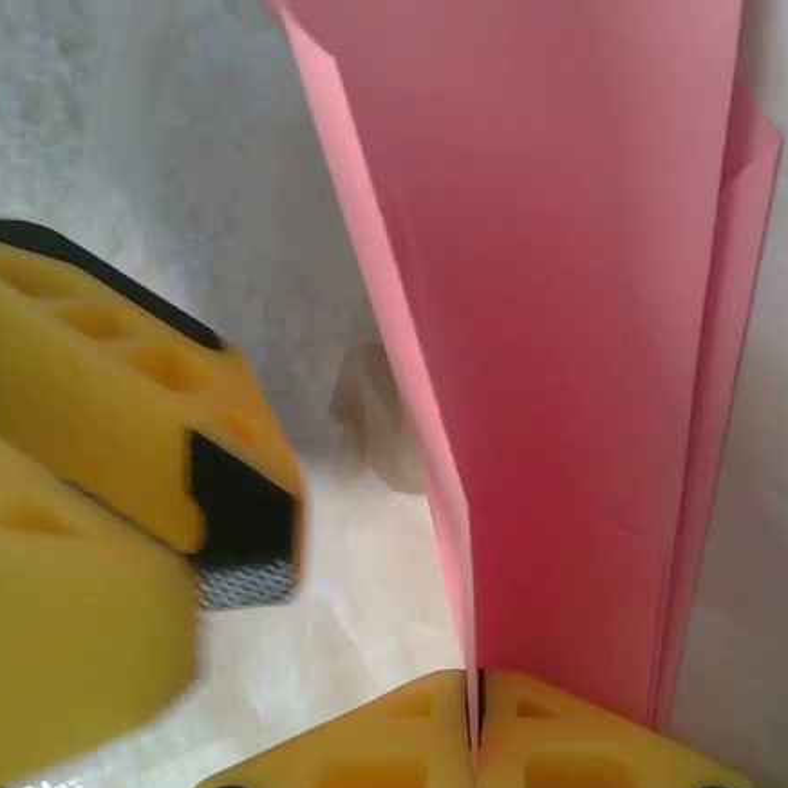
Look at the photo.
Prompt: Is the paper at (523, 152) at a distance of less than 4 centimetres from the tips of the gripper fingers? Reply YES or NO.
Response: NO.

